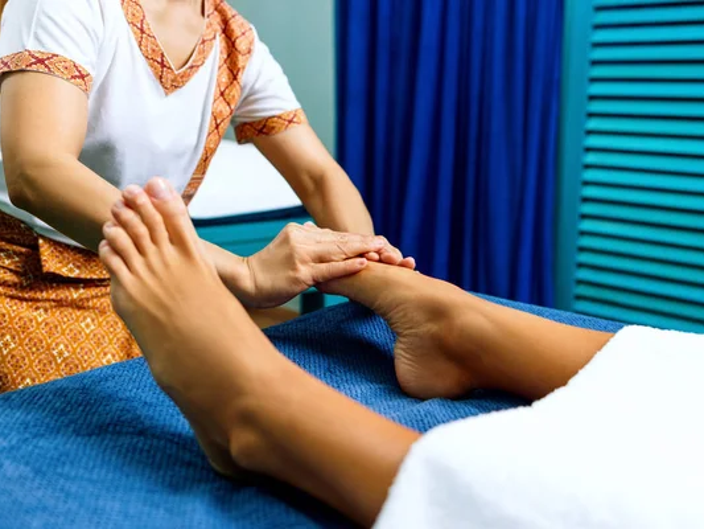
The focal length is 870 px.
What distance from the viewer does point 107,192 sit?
44.6 inches

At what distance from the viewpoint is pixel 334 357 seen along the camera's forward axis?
123 centimetres

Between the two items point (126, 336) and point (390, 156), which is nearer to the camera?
point (126, 336)

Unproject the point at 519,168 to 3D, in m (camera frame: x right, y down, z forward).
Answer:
(0.47, -0.27, 2.43)

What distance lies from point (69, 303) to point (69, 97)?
0.41 metres

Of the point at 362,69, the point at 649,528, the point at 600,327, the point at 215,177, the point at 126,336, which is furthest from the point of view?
the point at 362,69

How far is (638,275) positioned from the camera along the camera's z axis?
7.72 feet

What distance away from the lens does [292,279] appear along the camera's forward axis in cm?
125

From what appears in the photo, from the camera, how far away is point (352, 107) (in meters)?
2.67

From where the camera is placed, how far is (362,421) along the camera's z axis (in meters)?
0.79

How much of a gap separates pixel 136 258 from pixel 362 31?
6.04 ft

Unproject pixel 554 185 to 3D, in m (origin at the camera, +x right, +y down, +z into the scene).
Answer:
(0.57, -0.22, 2.43)

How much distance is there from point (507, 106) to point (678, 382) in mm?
1638

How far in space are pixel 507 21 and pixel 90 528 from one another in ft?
6.48

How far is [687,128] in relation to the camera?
2182mm

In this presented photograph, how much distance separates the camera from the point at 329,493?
79 centimetres

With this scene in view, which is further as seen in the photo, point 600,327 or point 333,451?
point 600,327

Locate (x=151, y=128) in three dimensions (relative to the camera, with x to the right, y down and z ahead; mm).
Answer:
(-332, -224, 1429)

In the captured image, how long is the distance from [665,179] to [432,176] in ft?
2.22

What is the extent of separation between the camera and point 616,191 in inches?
92.6

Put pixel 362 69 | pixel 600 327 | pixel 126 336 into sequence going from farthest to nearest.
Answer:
pixel 362 69 > pixel 126 336 > pixel 600 327

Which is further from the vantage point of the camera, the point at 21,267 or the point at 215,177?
the point at 215,177

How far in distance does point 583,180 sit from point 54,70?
160 cm
